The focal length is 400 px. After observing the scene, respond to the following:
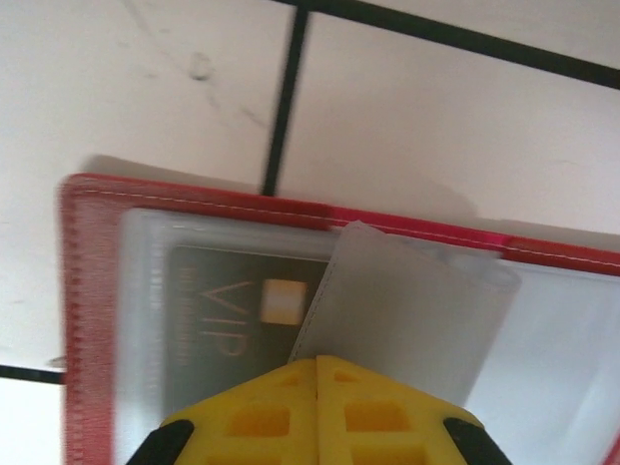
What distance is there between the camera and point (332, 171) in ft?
0.29

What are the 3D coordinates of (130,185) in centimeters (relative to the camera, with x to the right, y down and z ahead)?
(-3.9, -1.0, 8.6)

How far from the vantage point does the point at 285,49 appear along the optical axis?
0.266ft

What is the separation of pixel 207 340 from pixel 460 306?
62mm

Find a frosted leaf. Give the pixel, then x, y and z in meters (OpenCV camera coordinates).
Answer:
(408, 301), at (0.024, 0.017, 0.094)

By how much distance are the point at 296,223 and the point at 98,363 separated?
0.06 metres

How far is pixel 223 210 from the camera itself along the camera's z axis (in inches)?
3.45

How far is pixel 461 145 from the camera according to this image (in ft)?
0.29

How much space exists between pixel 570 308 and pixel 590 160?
0.122 feet

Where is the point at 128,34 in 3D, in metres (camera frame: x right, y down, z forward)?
(-0.036, -0.040, 0.078)

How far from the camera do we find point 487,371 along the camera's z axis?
10.3 centimetres

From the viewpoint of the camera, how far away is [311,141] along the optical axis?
0.286 feet

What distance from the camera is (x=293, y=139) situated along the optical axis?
87 millimetres

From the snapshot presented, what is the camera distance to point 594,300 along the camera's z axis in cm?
10.0

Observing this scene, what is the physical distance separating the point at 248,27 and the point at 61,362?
0.09 meters
